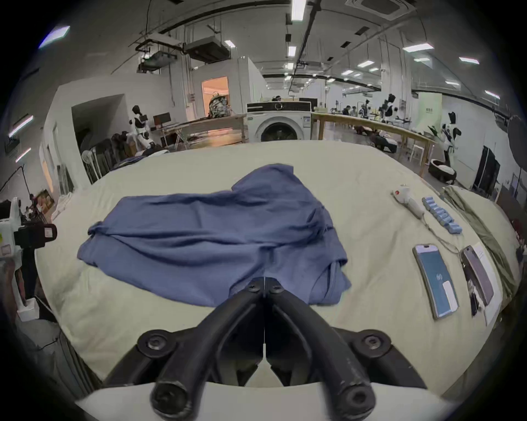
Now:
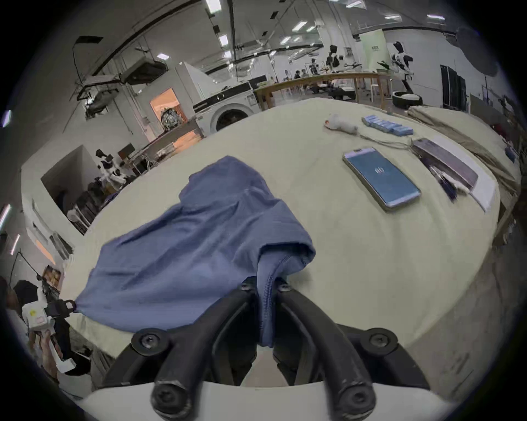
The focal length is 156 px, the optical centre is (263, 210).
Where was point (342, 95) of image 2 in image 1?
[383, 146]
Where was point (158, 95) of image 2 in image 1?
[212, 79]
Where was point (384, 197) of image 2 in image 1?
[438, 307]
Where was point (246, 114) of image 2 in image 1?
[296, 134]
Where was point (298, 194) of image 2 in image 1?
[375, 283]
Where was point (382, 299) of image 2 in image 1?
out of view
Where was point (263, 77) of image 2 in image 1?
[314, 100]
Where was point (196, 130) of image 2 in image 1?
[238, 128]
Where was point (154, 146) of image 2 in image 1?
[193, 126]
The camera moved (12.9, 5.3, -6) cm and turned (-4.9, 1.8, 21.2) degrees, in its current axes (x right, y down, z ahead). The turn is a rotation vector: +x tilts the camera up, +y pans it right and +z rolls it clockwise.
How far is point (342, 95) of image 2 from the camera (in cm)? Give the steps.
In image 1: (383, 146)
Lens distortion: too large to triangulate
Depth: about 287.7 cm
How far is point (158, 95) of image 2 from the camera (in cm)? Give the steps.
In image 1: (212, 79)
Lens distortion: too large to triangulate
Depth: about 414.0 cm
